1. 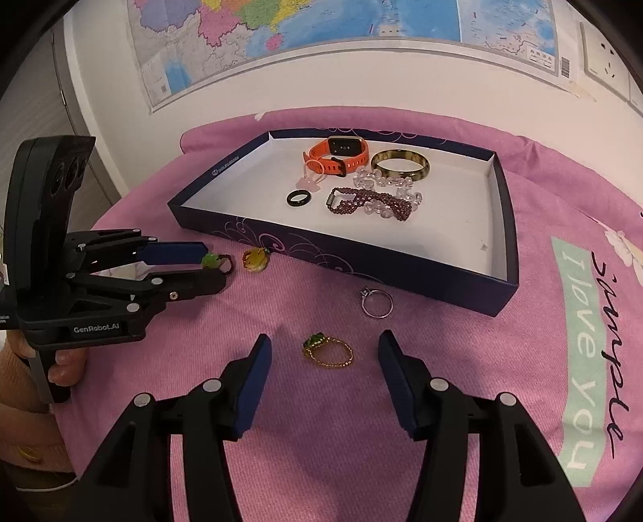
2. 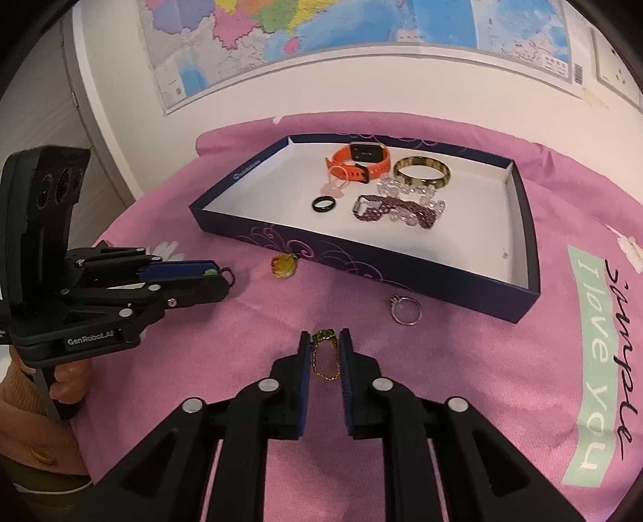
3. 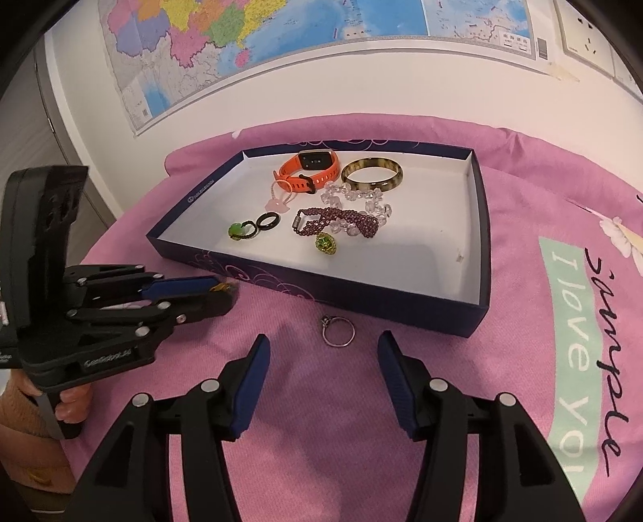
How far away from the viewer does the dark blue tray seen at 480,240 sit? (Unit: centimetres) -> Approximately 13 cm.
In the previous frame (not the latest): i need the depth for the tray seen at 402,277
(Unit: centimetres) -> Roughly 14 cm.
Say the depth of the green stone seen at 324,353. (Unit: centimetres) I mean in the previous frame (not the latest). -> Maybe 13 cm.
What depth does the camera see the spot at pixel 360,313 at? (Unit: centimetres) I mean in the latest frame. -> The depth is 14 cm.
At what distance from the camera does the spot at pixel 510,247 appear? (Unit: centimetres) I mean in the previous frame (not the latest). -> The camera is 15 cm from the spot at pixel 510,247.
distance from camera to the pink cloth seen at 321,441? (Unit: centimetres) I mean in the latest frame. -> 10 cm.
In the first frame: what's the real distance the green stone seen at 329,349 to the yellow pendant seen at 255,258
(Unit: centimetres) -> Straight line: 8 cm.
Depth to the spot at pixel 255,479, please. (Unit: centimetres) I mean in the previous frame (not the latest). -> Maybe 4 cm.
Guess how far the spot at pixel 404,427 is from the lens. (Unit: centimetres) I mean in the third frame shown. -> Close to 7 cm.
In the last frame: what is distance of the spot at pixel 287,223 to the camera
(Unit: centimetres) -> The depth is 21 cm.
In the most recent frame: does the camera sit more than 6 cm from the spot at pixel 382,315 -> Yes.
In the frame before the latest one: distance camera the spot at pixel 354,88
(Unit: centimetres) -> That's 29 cm.
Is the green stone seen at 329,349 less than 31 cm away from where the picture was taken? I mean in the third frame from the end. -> Yes.
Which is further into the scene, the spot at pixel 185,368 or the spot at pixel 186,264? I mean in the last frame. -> That's the spot at pixel 186,264.
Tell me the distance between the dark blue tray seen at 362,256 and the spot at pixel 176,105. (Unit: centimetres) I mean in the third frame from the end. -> About 66 cm apart.
